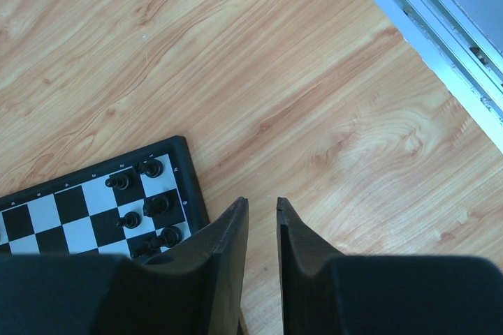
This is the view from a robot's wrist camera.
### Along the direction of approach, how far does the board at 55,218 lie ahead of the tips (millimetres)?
Along the gripper's pointing direction, the board at 55,218 lies ahead of the fingertips by 69 millimetres.

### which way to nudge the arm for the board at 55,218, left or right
With the gripper as reference, the board at 55,218 sits to the left.

